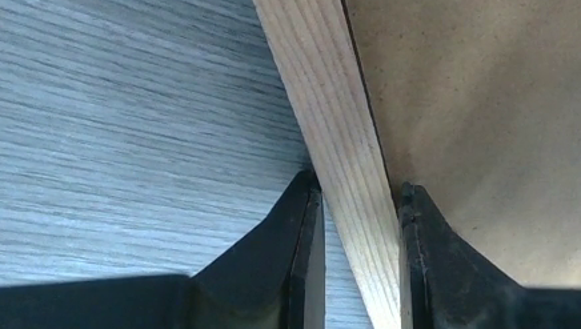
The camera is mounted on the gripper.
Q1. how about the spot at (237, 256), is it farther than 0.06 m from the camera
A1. yes

